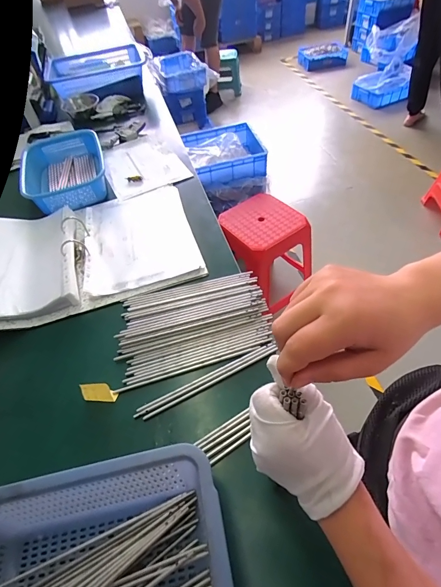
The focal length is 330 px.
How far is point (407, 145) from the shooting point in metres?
2.06

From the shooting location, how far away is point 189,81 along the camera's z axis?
194.0 centimetres

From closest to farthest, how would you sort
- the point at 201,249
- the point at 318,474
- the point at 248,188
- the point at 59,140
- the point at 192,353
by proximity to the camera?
the point at 318,474 → the point at 192,353 → the point at 201,249 → the point at 59,140 → the point at 248,188

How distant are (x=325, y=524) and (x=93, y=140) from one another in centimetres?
99.8

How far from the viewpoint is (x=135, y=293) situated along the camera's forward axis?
65.2 cm

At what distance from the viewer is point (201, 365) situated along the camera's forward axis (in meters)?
0.55

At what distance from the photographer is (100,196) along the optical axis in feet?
2.73

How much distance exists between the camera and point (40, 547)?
1.343ft

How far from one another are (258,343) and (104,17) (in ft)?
6.96

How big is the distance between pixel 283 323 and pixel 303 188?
2.01 metres

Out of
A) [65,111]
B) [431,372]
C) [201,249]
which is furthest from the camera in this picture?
[65,111]

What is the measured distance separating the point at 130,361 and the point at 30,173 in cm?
57.5

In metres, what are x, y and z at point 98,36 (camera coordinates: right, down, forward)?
(-0.674, -1.421, 1.929)

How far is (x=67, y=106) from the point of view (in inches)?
41.64

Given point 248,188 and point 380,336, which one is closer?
point 380,336

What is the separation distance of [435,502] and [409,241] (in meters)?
1.63

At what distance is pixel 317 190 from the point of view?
1880 millimetres

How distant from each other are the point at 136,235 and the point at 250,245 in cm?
46.6

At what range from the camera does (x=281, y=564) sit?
1.268 ft

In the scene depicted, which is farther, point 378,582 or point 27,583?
point 27,583

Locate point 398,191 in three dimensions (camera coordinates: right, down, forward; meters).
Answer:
(0.918, -0.526, 1.728)

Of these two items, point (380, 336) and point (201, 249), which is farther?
point (201, 249)

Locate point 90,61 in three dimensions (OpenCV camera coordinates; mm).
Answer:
(-457, -818, 1227)
